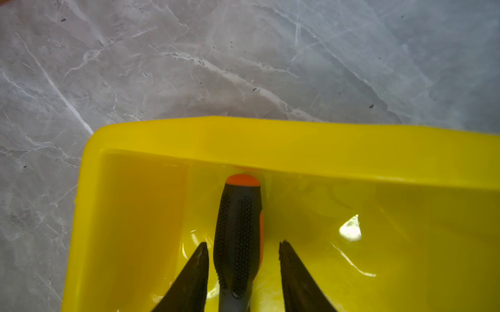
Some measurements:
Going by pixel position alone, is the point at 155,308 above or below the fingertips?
below
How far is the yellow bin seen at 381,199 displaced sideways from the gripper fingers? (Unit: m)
right by 0.087 m
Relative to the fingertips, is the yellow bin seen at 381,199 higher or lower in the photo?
higher
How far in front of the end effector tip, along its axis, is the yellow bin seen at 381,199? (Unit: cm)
~2.3 cm
